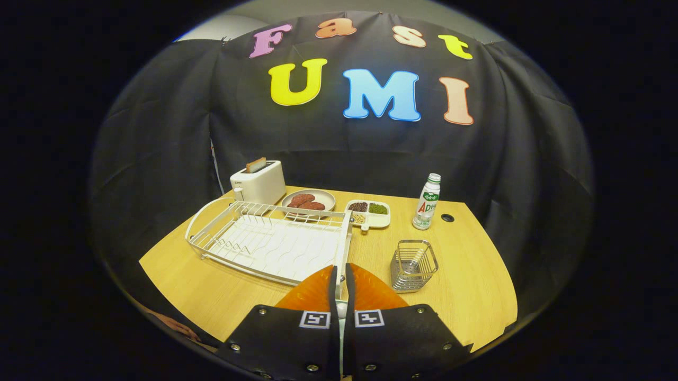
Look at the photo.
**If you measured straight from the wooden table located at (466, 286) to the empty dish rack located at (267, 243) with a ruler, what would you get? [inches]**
Just about 20.6 inches.

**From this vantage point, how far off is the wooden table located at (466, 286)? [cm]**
Somewhere near 27.5 centimeters.

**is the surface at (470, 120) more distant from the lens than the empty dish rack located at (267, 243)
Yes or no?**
Yes

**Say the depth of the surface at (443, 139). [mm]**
That's 668 millimeters.

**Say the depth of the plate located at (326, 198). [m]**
It's about 0.670 meters away.

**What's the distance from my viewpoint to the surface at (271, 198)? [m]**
The depth is 0.601 meters.

